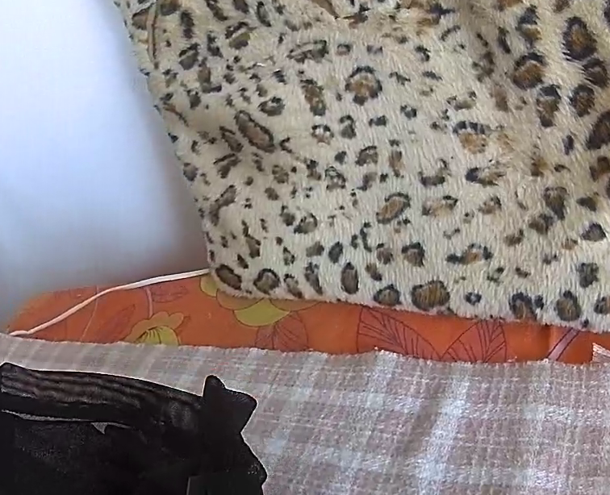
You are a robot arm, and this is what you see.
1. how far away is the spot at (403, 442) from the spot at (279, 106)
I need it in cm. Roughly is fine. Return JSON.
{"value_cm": 22}
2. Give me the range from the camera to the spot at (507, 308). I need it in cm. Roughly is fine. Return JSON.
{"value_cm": 28}
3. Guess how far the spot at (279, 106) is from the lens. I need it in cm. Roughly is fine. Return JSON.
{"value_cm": 32}
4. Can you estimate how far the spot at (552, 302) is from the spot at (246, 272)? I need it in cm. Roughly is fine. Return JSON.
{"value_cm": 22}
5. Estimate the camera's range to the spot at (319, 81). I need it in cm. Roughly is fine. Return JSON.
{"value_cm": 30}
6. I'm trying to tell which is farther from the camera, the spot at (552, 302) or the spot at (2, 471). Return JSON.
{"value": "spot at (552, 302)"}
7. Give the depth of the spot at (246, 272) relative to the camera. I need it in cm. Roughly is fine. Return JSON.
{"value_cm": 38}
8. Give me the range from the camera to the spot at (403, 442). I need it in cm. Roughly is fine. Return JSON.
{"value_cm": 25}
